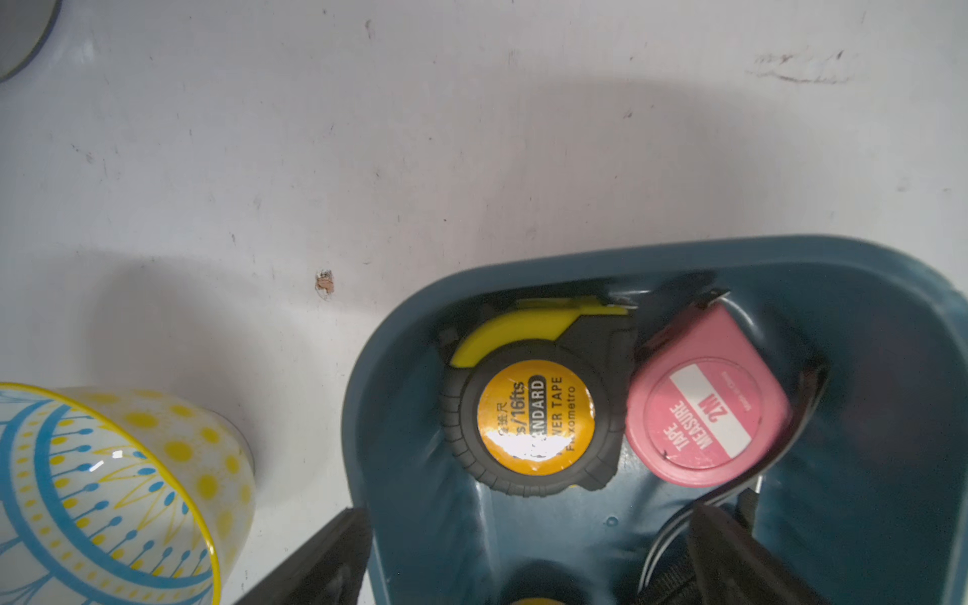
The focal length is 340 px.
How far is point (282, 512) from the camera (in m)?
0.19
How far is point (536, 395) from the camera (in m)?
0.12
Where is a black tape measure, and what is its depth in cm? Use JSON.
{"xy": [534, 419], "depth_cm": 11.6}
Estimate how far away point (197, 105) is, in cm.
14.6
